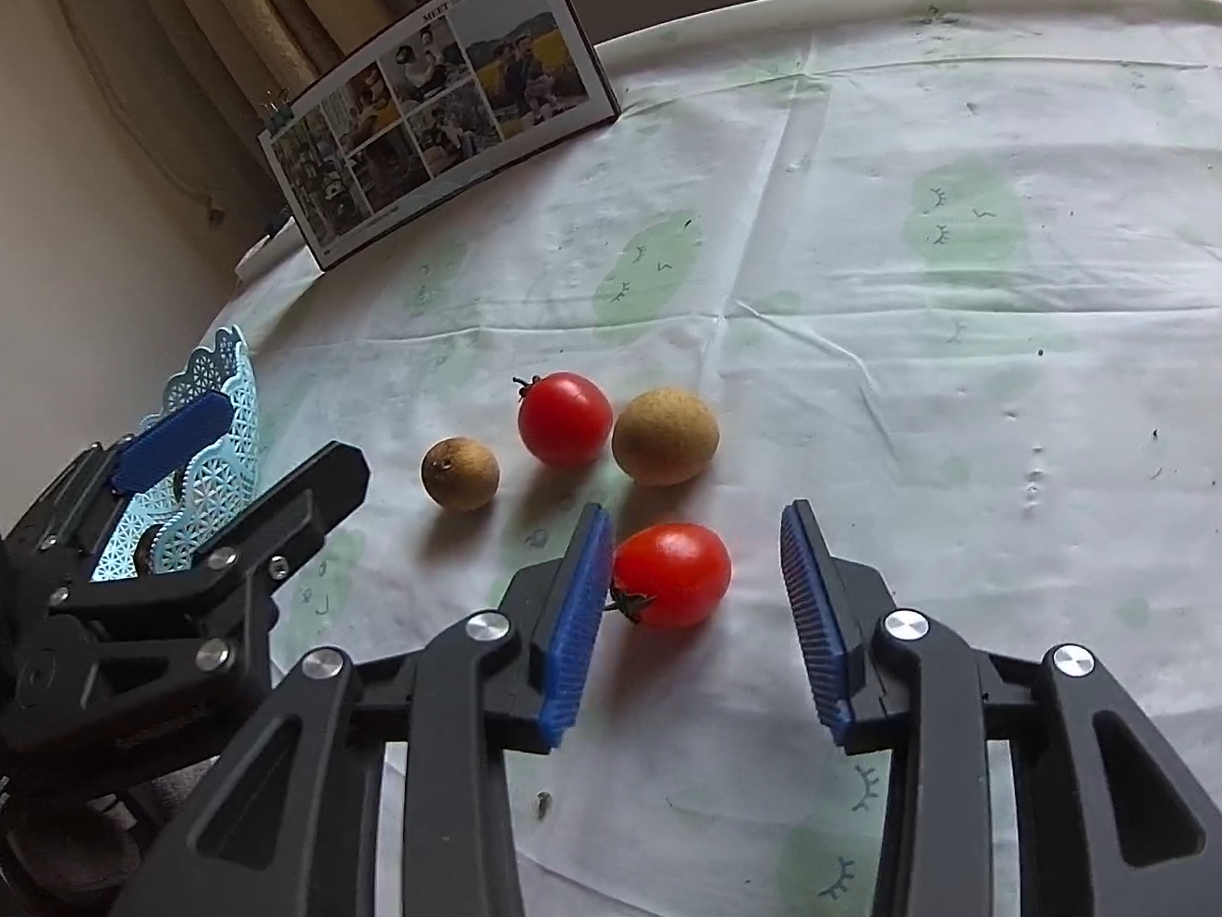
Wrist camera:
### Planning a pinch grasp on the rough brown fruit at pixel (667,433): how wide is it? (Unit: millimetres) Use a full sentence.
In reality, the rough brown fruit at pixel (667,433) is 28 mm wide.

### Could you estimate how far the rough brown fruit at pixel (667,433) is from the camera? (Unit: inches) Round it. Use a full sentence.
Seen from the camera, the rough brown fruit at pixel (667,433) lies at a depth of 6 in.

